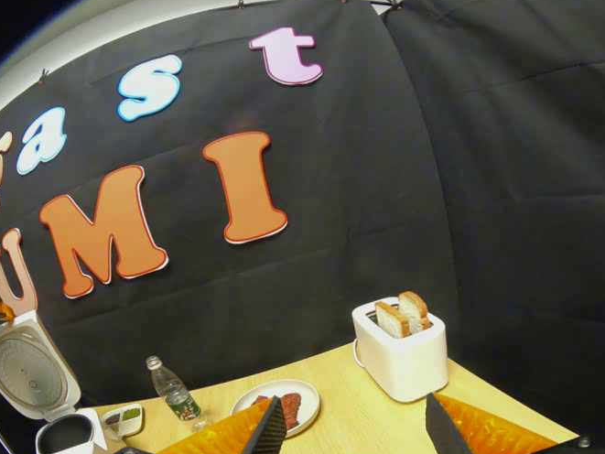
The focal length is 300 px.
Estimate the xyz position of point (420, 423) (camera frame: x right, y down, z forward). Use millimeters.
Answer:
(179, 352, 341)

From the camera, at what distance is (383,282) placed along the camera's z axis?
787 mm

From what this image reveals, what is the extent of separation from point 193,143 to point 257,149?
0.167 metres

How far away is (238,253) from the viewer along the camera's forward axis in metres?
0.722

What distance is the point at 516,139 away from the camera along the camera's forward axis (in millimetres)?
564

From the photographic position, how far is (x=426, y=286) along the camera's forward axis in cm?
80.9

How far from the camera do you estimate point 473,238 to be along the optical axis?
0.730 m

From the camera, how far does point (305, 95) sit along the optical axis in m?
0.729

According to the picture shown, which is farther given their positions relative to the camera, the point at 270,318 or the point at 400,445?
the point at 270,318

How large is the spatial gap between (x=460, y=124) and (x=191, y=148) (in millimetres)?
720

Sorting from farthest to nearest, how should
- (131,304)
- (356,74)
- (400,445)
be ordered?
(356,74)
(131,304)
(400,445)

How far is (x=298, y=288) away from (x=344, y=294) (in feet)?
0.422

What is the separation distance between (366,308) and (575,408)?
0.733 m

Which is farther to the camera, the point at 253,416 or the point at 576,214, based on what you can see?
the point at 576,214

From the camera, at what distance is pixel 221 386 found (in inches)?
25.79

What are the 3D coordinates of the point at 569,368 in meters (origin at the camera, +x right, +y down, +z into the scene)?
(0.687, 0.391, 0.434)

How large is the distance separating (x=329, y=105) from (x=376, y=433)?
0.850m

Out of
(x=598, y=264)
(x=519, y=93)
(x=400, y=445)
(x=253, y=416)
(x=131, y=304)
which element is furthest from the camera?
(x=131, y=304)

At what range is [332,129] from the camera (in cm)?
74.7

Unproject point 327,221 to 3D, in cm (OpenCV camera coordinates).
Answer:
(6.3, -1.8, 75.5)

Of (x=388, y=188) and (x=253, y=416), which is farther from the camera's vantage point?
(x=388, y=188)

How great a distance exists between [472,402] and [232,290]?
24.12 inches

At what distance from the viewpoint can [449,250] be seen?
0.819 m
